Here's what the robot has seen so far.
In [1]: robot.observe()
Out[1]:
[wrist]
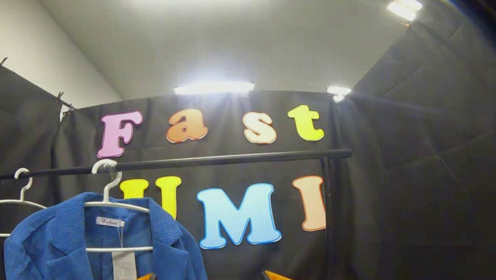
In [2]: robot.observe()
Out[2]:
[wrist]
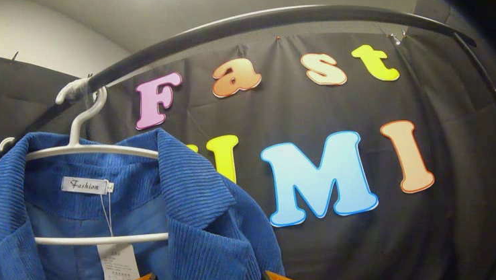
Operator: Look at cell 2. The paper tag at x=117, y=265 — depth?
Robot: 0.153 metres
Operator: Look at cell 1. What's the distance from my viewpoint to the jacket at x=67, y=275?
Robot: 0.181 metres
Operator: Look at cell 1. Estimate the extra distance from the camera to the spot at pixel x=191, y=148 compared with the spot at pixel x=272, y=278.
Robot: 1.008 metres
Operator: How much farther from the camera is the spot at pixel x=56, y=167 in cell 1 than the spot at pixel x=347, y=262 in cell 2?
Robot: 0.354 metres
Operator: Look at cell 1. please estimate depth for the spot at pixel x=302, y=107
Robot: 1.375 metres
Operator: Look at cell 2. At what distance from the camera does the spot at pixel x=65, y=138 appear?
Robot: 0.168 metres
